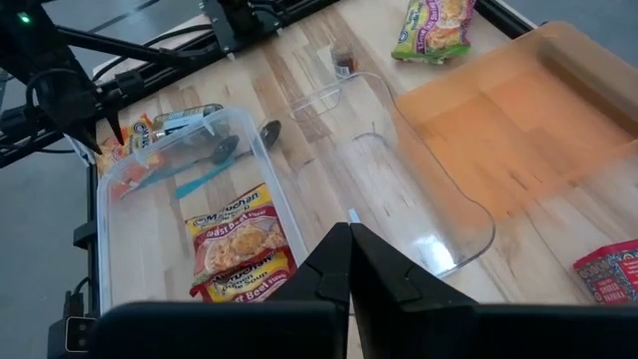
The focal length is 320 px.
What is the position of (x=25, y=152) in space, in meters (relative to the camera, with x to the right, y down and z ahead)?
(-0.590, -0.057, 0.643)

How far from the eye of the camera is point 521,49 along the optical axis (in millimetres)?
436

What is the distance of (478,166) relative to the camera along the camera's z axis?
42.4 centimetres

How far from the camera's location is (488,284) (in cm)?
35.7

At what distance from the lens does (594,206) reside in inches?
14.53

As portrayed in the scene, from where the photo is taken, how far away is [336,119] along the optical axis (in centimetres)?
51.5

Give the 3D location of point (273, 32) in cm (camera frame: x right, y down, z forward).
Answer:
(-9.1, -29.5, 64.1)

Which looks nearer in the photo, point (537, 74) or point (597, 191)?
point (597, 191)

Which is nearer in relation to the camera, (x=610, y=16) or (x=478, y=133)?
(x=478, y=133)

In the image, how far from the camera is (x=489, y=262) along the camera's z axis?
1.205 ft

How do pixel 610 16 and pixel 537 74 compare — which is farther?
pixel 610 16

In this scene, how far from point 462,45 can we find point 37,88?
57.5 cm

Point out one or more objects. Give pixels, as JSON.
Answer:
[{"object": "clear plastic bin", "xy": [120, 179]}]

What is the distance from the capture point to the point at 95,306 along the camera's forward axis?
45.3 cm

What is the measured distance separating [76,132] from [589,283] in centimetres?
66.2

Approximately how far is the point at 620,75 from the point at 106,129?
31.96 inches

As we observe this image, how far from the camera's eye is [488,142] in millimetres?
436

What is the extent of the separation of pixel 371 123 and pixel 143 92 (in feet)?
1.517
